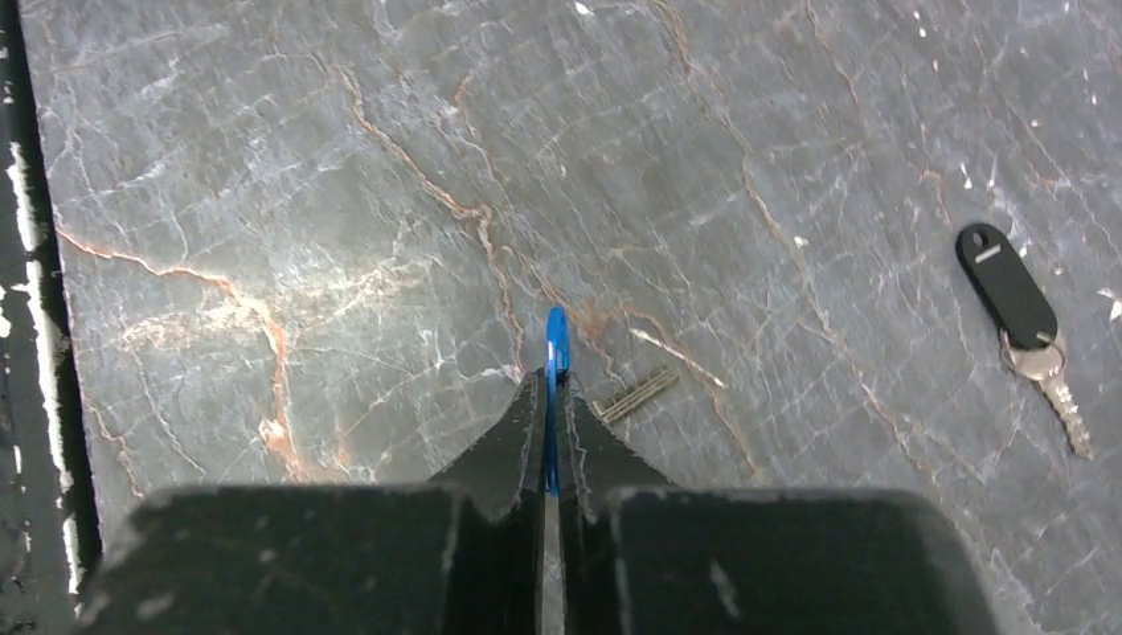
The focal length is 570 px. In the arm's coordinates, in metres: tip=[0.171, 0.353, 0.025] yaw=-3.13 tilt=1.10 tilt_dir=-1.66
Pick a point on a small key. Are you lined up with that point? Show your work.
Small key: at (1037, 364)
Spot straight below the gripper: (541, 389)
Error right in the picture ≈ 0.173 m
Error up in the picture ≈ 0.010 m
Picture right, in the arm's axes = (cos(yaw), sin(yaw)) = (cos(-3.13), sin(-3.13)) = (-1.000, -0.012)
Picture up, in the arm's axes = (-sin(yaw), cos(yaw)) = (0.012, -1.000)
Move = error right * picture right + error up * picture up = 0.173 * (-1.000, -0.012) + 0.010 * (0.012, -1.000) = (-0.173, -0.012) m
Goal = tip + move = (0.171, 0.353) + (-0.173, -0.012) = (-0.002, 0.341) m
Length of the move = sqrt((-0.173)^2 + (-0.012)^2) = 0.173 m
Lined up (within 0.02 m)? 0.173 >= 0.02, so no
